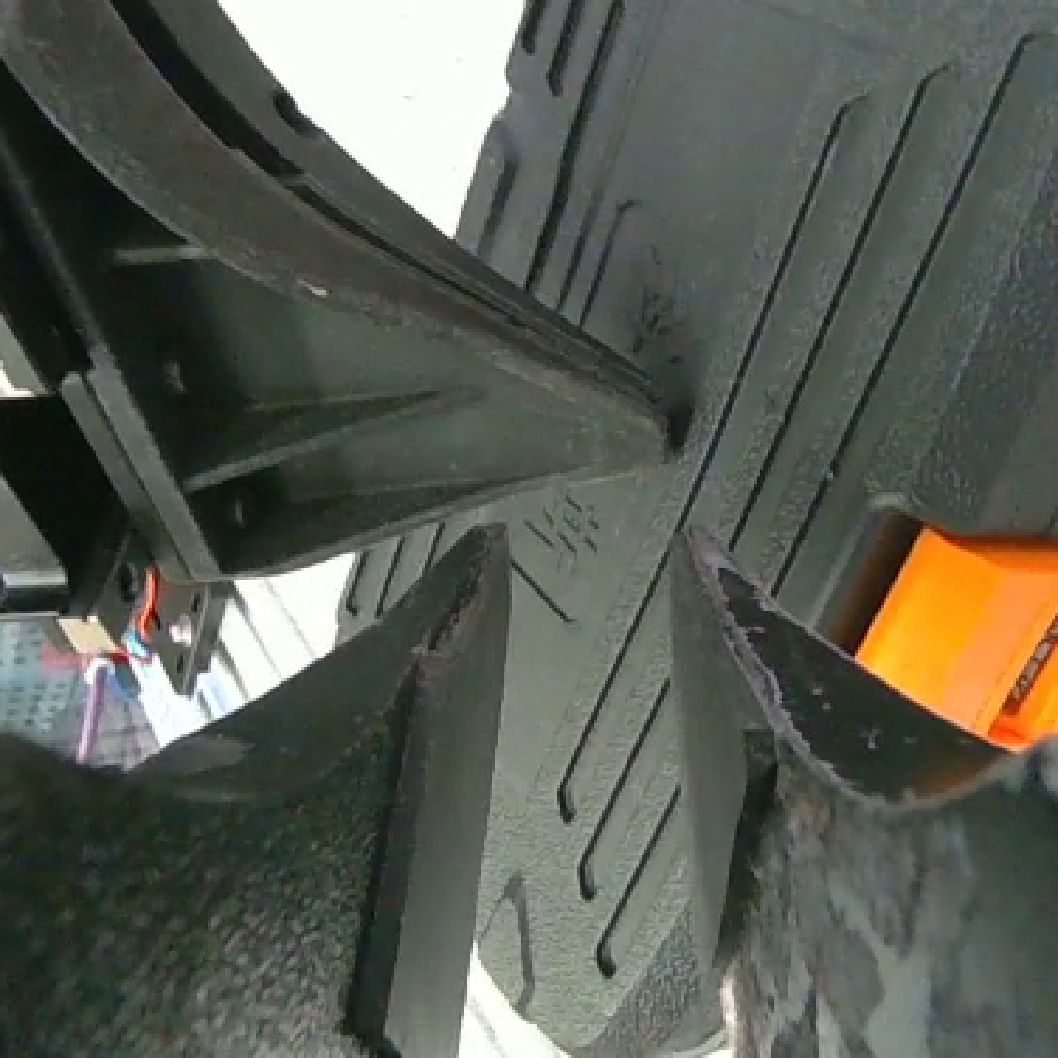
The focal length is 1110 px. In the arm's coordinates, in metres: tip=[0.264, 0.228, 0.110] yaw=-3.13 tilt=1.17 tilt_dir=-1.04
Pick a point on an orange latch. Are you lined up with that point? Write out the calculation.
Orange latch: pixel (1028, 645)
Going straight down, the gripper lands at: (782, 531)
Offset right in the picture ≈ 0.031 m
Offset up in the picture ≈ -0.016 m
Picture right, in the arm's axes = (cos(yaw), sin(yaw)) = (cos(-3.13), sin(-3.13)) = (-1.000, -0.012)
Picture up, in the arm's axes = (-sin(yaw), cos(yaw)) = (0.012, -1.000)
Move = offset right · picture right + offset up · picture up = 0.031 · (-1.000, -0.012) + (-0.016) · (0.012, -1.000) = (-0.031, 0.016) m
Goal = tip + move = (0.264, 0.228) + (-0.031, 0.016) = (0.233, 0.244) m
Length of the move = √((-0.031)² + 0.016²) = 0.035 m
Lined up (within 0.02 m)? 0.035 ≥ 0.02, so no
